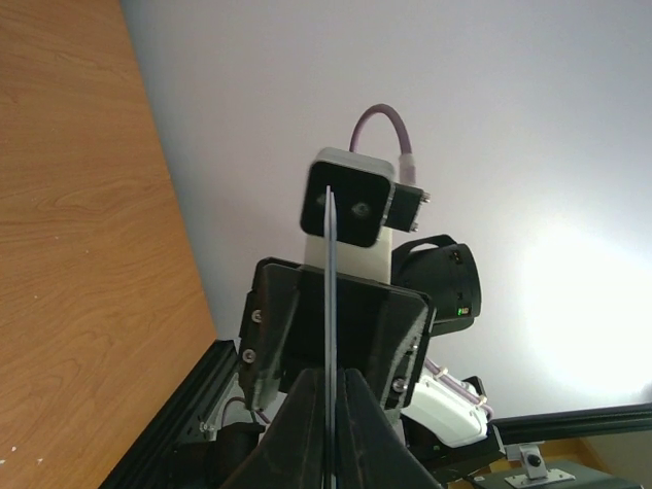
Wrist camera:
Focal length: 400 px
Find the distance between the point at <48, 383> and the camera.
411 mm, roughly.
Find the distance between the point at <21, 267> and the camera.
406 mm, roughly.
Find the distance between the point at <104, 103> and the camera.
594 mm, roughly.
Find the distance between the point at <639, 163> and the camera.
706 mm, roughly.
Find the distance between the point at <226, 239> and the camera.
826 mm, roughly.
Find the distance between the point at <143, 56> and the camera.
763 mm, roughly.
